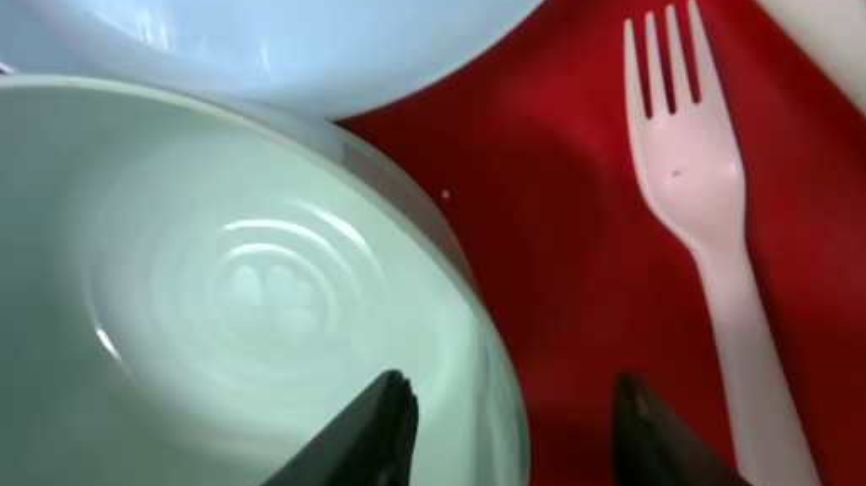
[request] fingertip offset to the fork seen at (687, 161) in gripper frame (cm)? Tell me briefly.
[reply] Estimate: 4.2 centimetres right, 2.5 centimetres up and 5.1 centimetres forward.
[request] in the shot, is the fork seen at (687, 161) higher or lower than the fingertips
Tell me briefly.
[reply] The fork seen at (687, 161) is higher in the shot.
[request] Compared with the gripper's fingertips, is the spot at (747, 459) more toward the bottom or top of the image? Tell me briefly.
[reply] The spot at (747, 459) is nearer the bottom of the image than the gripper's fingertips.
